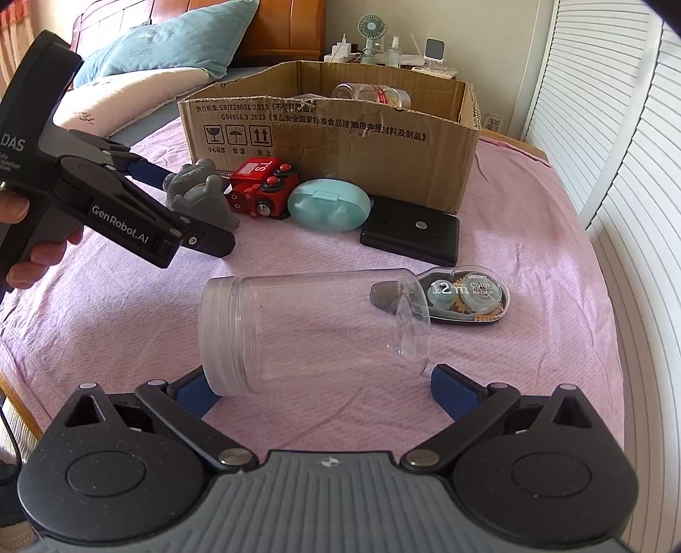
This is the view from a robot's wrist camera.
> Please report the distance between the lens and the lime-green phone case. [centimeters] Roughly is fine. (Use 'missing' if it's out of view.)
missing
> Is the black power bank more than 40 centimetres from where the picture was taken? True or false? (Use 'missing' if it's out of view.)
false
